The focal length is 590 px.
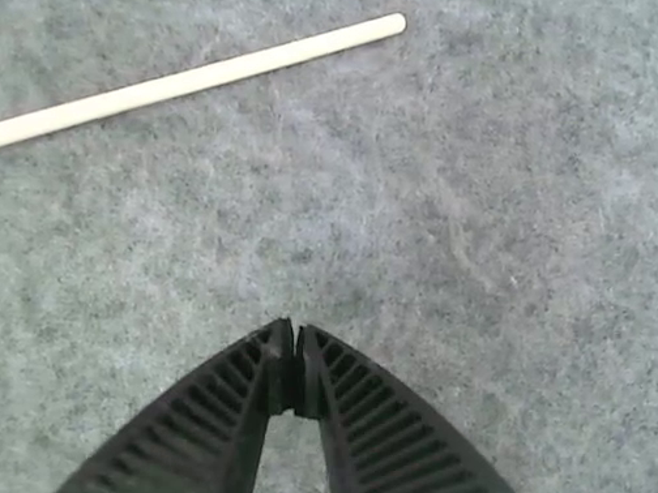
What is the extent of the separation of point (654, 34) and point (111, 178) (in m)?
0.180

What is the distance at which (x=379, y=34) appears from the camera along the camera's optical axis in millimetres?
177

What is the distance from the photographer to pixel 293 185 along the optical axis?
0.166m

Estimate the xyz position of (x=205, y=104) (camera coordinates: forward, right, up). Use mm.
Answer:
(164, -34, 39)

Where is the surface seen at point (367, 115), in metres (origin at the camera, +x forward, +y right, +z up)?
(0.174, 0.011, 0.039)

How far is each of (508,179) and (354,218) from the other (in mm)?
50

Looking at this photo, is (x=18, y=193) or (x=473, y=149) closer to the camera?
(x=18, y=193)

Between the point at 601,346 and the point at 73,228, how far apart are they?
0.153 metres

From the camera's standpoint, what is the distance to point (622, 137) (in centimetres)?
19.1

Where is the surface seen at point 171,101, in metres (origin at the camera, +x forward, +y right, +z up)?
(0.162, -0.043, 0.040)

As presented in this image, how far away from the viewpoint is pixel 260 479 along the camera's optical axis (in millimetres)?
151

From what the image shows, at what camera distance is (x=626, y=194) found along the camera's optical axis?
0.618 ft

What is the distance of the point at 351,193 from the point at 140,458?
0.099 m

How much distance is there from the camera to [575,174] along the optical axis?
18.5 centimetres

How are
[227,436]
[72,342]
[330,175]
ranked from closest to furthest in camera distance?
[227,436], [72,342], [330,175]

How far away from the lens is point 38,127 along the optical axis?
0.503 feet

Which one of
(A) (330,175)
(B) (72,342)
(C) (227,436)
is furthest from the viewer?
(A) (330,175)

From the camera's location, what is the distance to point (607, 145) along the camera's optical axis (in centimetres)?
19.0

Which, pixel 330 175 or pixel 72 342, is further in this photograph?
pixel 330 175

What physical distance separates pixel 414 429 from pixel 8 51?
140mm

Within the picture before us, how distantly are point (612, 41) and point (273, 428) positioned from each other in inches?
6.41

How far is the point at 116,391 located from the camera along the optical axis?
0.489ft
